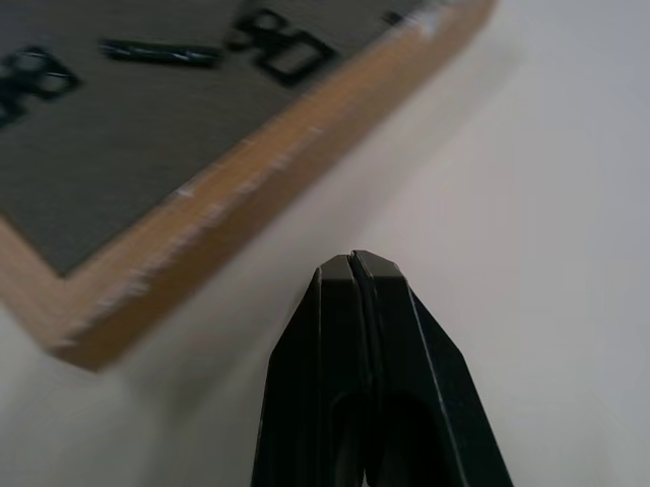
From where the camera stands, is the spot at (277, 362) or the spot at (271, 122) closer?
spot at (277, 362)
how far between the spot at (271, 122) and the spot at (192, 147)
(in cm) Number only.
1.9
Less than 4 cm between the lens and the spot at (282, 347)? True or false?
false
What distance separates the spot at (397, 56) from the camera in cm? Number only.
11.1
I need to know: is the spot at (246, 159) over 3.5 cm from the camera? True or false?
true
Is the spot at (212, 320) more than 5 cm from where the picture was taken? True or false?
true
